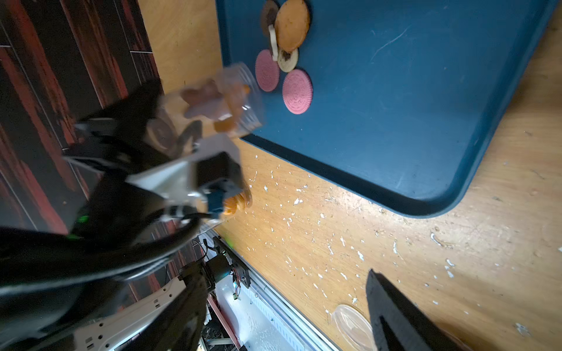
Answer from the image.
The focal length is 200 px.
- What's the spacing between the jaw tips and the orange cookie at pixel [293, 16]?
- Approximately 21.1 centimeters.
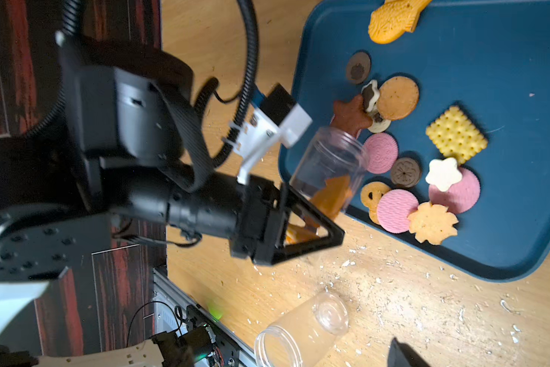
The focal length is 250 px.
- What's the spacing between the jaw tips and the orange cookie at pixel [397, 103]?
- Approximately 25.8 centimeters.
